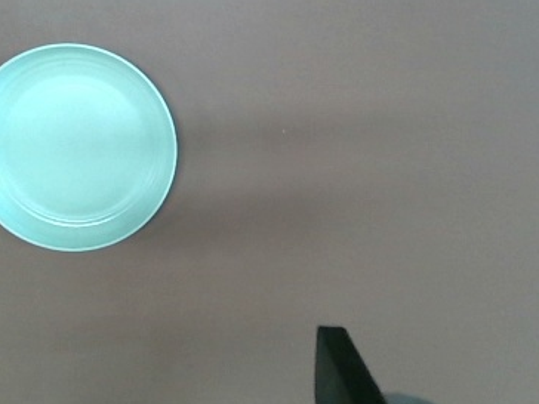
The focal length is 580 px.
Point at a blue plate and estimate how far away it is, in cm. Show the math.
Pixel: (70, 135)
Edges: (70, 45), (70, 250)
Apparent size = 250 - 45 = 205 px
Actual size: about 19.7 cm
Distance from the camera = focal length * actual size / apparent size = 580 * 19.7 / 205 = 55.7 cm
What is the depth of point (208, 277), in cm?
58.1
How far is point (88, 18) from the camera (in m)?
0.54
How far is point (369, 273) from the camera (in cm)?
58.3
